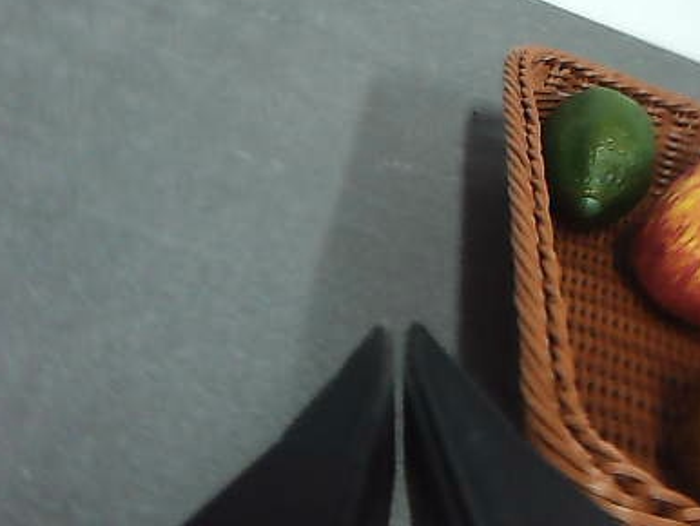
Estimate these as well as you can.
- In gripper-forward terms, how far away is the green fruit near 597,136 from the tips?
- 25.5 cm.
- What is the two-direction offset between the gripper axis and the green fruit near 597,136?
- Right: 9.0 cm; down: 5.6 cm.
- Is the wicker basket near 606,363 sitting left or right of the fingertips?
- Right.
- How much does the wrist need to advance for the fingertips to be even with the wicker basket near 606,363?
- 17.0 cm.
